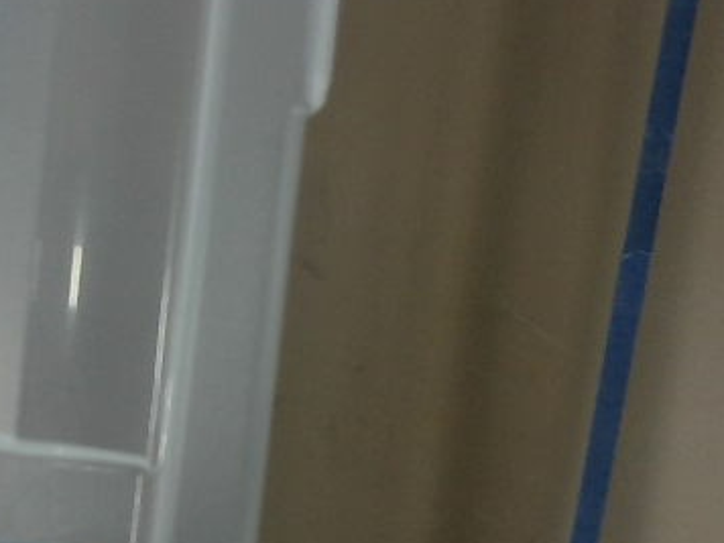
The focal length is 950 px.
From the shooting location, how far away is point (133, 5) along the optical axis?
30.8 cm

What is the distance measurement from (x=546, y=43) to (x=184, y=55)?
0.120m

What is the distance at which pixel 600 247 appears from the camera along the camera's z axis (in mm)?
325

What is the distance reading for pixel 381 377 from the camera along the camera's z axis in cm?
32.7

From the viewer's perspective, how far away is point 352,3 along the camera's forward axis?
0.313 meters

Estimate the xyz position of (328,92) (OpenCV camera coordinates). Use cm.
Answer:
(-1.1, -6.0, 31.6)

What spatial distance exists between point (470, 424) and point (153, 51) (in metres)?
0.166

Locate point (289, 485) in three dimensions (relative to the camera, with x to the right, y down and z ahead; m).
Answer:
(-0.025, 0.074, 0.329)

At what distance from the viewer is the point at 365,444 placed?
1.079 feet

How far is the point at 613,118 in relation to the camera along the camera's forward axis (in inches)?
12.61

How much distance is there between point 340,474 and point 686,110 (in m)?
0.171

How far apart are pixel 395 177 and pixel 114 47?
102 mm

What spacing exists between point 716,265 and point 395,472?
0.132 meters

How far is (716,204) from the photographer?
1.066 feet

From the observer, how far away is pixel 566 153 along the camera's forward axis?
0.321 metres

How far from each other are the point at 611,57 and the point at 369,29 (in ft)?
0.267

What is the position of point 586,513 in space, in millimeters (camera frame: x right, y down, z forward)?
(79, 85, 335)

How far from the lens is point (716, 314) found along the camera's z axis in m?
0.329
